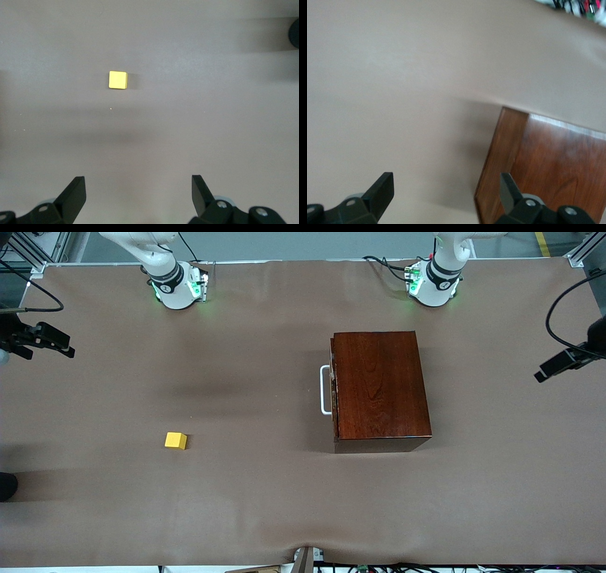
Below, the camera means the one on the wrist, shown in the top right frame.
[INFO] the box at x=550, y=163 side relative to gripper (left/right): Right.
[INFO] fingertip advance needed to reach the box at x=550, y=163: 251 mm.
